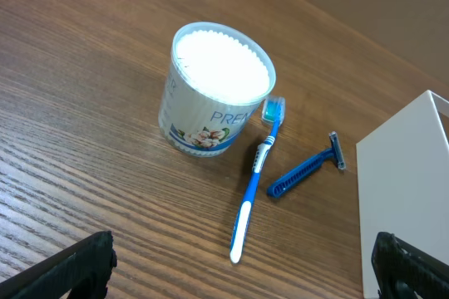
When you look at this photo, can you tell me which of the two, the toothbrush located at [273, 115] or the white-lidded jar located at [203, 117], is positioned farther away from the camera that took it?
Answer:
The toothbrush.
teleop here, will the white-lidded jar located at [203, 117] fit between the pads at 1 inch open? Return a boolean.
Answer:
False
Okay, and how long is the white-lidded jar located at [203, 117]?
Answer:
11.0 centimetres.
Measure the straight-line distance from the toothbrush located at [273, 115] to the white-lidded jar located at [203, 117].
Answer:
11.9 centimetres.
